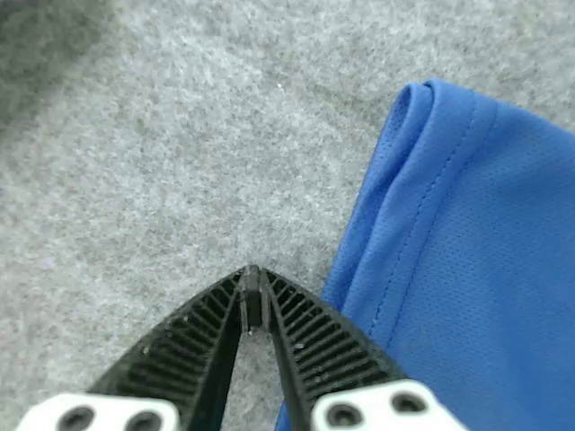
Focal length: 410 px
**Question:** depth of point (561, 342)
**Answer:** approximately 127 mm

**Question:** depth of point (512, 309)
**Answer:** approximately 126 mm

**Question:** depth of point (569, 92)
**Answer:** approximately 121 mm

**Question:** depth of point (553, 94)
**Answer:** approximately 121 mm

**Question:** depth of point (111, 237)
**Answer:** approximately 125 mm

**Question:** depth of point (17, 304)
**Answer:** approximately 127 mm

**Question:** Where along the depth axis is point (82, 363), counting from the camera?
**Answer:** approximately 129 mm

